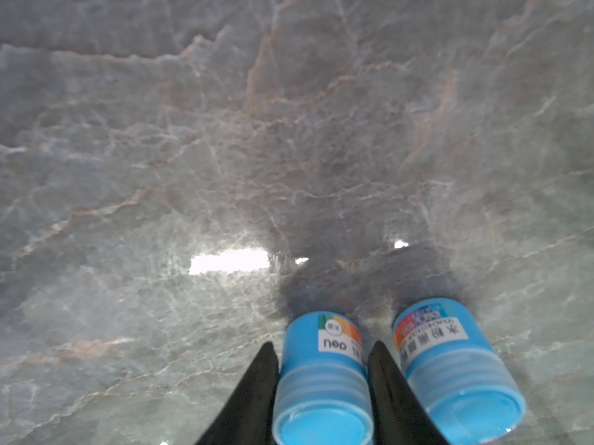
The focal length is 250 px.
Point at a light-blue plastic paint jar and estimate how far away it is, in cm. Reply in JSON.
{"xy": [322, 385], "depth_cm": 7.4}
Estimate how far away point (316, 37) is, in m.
0.065
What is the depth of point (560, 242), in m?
0.092
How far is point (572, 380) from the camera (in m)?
0.128
